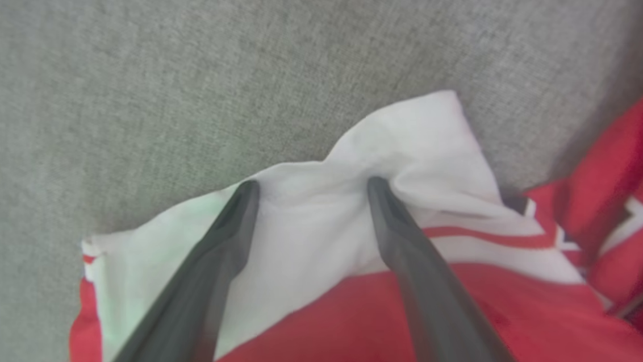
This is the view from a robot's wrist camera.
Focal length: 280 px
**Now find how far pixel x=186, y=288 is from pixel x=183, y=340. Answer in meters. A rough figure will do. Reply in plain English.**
Measured in 3D, the distance from pixel x=183, y=340 to pixel x=186, y=288 is 0.01 m.

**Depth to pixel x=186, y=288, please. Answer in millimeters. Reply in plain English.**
From where the picture was taken, pixel x=186, y=288 is about 67 mm away.

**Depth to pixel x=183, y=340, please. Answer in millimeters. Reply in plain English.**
Pixel x=183, y=340 has a depth from the camera of 59 mm.

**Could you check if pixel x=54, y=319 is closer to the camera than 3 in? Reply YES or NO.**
NO

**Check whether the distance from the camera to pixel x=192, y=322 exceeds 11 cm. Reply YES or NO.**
NO

